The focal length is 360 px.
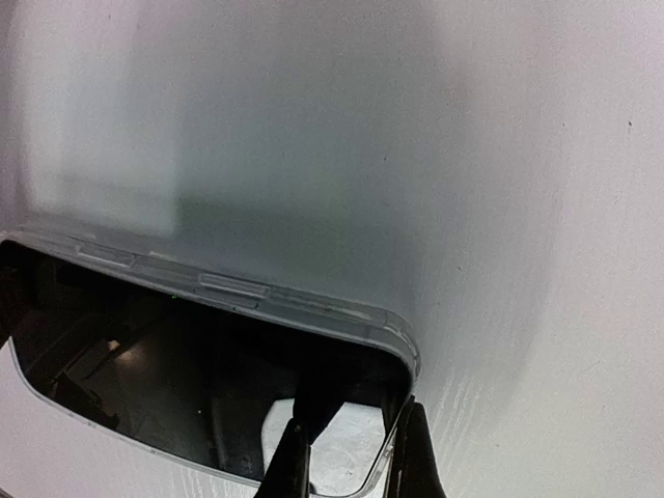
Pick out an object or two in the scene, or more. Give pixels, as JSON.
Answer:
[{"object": "clear case", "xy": [239, 285]}]

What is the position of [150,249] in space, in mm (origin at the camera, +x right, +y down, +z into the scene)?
(-39, 0, 75)

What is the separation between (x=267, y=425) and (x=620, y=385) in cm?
10.6

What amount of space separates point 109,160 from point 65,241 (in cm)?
2.6

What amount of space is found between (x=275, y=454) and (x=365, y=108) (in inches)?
2.94

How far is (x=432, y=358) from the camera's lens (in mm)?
78

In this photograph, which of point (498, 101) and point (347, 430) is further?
point (347, 430)

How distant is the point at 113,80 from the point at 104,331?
0.062 m

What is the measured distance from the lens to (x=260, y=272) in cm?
7.4

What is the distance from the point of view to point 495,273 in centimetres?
7.1

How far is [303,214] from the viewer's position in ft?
0.230

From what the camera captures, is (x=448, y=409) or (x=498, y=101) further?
(x=448, y=409)

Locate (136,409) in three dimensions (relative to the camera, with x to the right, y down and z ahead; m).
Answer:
(-0.055, 0.047, 0.088)

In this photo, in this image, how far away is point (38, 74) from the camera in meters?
0.064

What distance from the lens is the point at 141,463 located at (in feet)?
0.324

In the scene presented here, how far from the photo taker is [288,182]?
6.9 centimetres

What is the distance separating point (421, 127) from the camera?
0.210 ft
